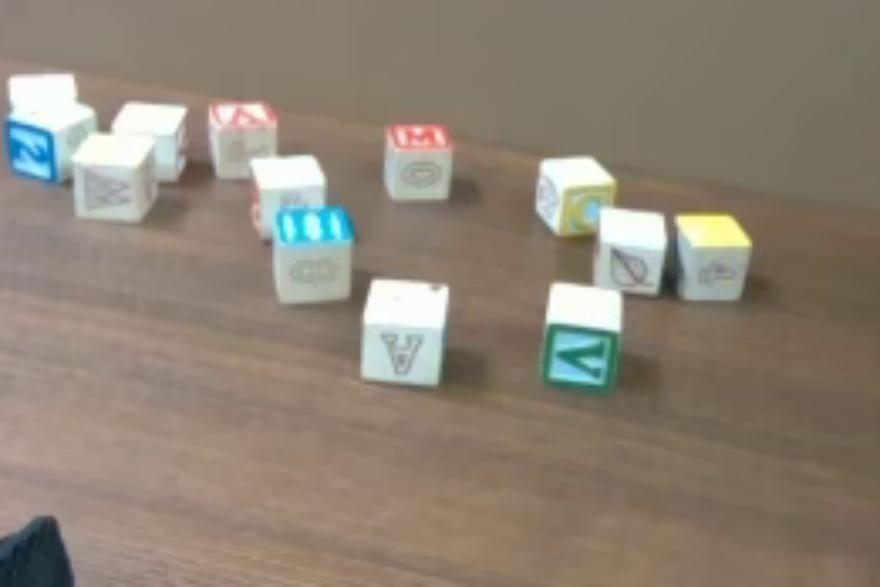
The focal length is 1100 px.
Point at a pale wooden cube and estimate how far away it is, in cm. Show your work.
Location: (112, 163)
Edges: (116, 136), (116, 220)
Size in the image = 220 - 136 = 84 px
Physical size ≈ 4.0 cm
Distance = focal length · physical size / size in the image = 1100 · 4.0 / 84 = 52.4 cm
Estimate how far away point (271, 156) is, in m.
0.57
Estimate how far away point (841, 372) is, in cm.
48.5
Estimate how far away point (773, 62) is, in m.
0.61
